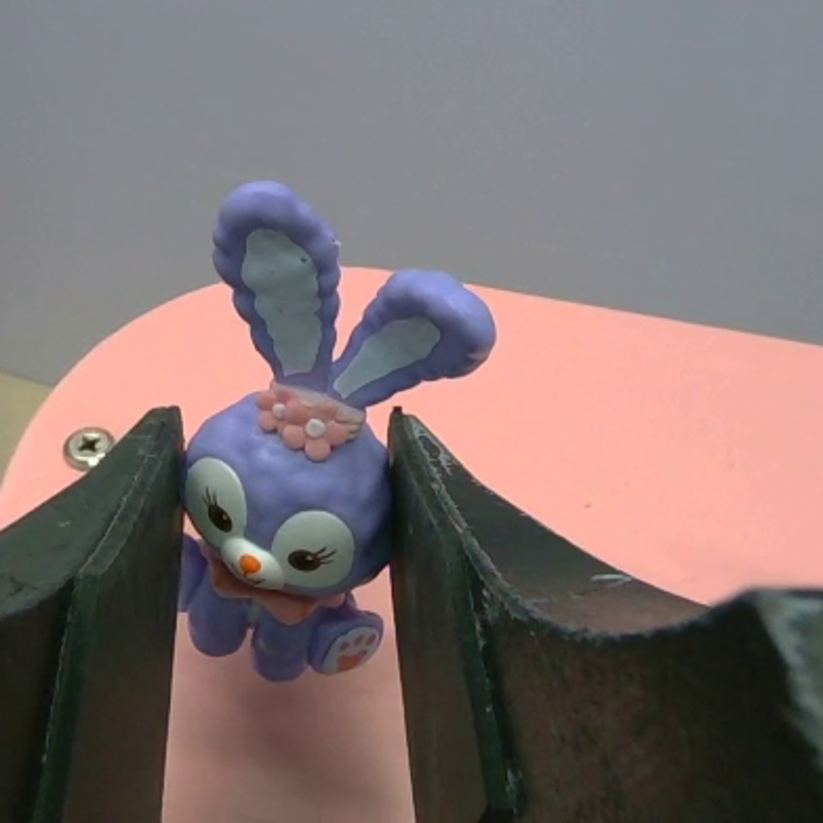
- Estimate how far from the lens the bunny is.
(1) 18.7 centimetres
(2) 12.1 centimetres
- (2) 12.1 centimetres
